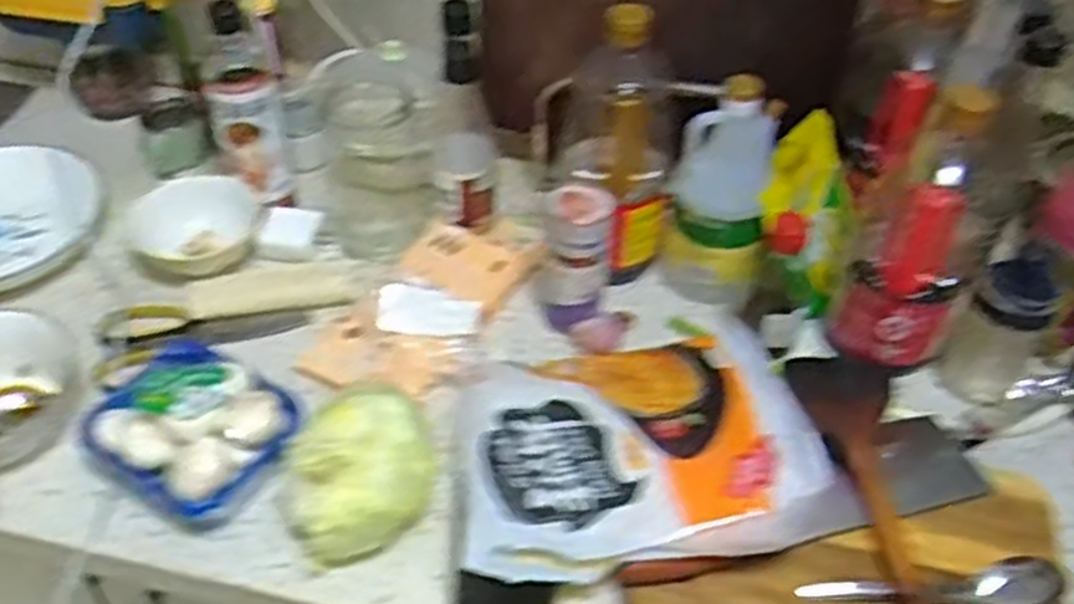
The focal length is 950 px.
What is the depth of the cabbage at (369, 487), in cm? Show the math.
Edge pixels: (361, 384), (361, 559)
Real size ≈ 13.1 cm
Size in the image = 559 - 384 = 175 px
Depth = focal length · real size / size in the image = 950 · 13.1 / 175 = 71.1 cm
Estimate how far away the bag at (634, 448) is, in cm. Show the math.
Edge pixels: (453, 567), (847, 478)
Real size ≈ 31.5 cm
Size in the image = √((847 - 453)² + (567 - 478)²) = 404 px
Depth = focal length · real size / size in the image = 950 · 31.5 / 404 = 74.1 cm
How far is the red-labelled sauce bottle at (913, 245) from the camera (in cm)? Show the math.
Edge pixels: (972, 83), (879, 367)
Real size ≈ 24.4 cm
Size in the image = √((972 - 879)² + (367 - 83)²) = 299 px
Depth = focal length · real size / size in the image = 950 · 24.4 / 299 = 77.5 cm
